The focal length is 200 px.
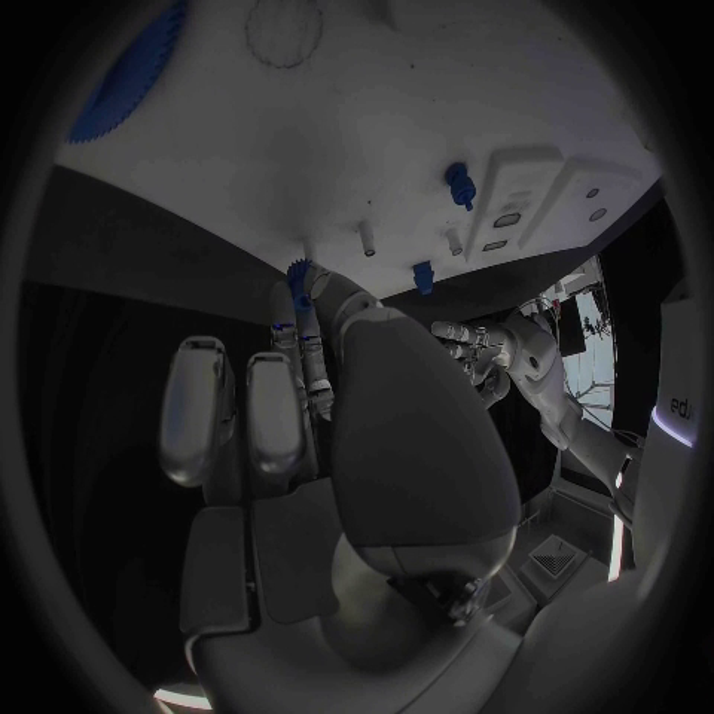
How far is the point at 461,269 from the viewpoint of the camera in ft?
0.724

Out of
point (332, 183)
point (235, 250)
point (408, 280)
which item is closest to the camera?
point (332, 183)

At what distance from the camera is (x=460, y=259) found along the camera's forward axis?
0.636ft

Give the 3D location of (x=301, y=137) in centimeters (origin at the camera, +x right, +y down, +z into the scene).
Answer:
(-2.2, -7.4, 6.2)

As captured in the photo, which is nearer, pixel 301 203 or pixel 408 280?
pixel 301 203

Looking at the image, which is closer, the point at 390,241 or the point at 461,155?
the point at 461,155

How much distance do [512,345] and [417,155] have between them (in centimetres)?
31.2

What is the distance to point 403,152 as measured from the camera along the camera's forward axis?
0.077 metres

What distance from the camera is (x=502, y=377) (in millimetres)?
253

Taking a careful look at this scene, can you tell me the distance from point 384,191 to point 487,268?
0.681ft

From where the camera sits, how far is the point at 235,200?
80 mm

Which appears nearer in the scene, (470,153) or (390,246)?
(470,153)

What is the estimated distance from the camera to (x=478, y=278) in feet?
0.847

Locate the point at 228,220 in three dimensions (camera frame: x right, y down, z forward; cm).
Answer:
(-7.1, -6.2, 9.0)

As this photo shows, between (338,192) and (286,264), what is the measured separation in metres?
0.071

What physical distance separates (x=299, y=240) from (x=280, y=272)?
0.140 ft

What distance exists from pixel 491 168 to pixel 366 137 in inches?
3.00

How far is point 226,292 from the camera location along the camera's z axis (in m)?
0.164

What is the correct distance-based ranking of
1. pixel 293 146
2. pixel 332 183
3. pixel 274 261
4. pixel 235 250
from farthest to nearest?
pixel 274 261 > pixel 235 250 > pixel 332 183 > pixel 293 146

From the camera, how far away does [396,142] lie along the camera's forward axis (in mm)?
71

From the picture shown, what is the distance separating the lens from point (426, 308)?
379 millimetres

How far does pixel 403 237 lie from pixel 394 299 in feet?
0.488

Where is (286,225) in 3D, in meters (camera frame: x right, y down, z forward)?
(-0.042, -0.066, 0.110)
